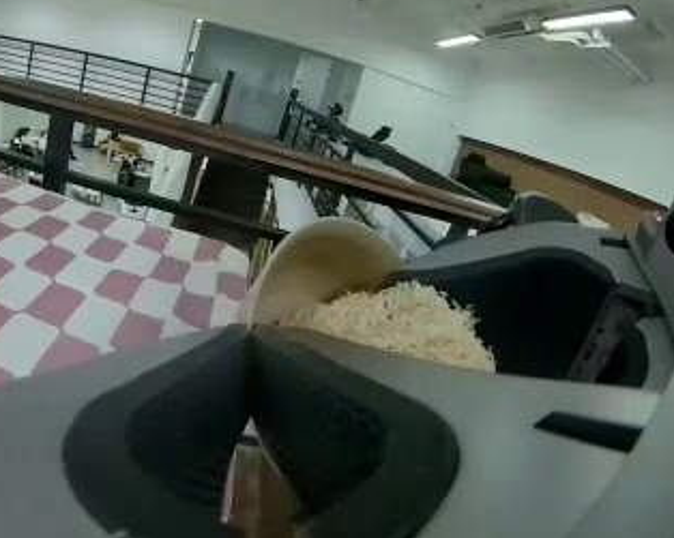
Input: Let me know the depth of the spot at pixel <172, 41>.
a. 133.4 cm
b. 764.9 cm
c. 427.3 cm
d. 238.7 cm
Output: c
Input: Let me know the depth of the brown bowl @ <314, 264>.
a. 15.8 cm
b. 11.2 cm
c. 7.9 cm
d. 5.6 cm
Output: a
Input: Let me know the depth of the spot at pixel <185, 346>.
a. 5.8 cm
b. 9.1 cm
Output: b
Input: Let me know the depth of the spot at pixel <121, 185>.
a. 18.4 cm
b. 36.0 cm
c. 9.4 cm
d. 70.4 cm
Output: d
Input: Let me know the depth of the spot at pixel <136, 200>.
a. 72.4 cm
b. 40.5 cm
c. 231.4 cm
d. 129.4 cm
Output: a
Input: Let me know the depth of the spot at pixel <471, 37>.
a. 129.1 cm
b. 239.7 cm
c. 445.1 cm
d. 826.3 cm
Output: c
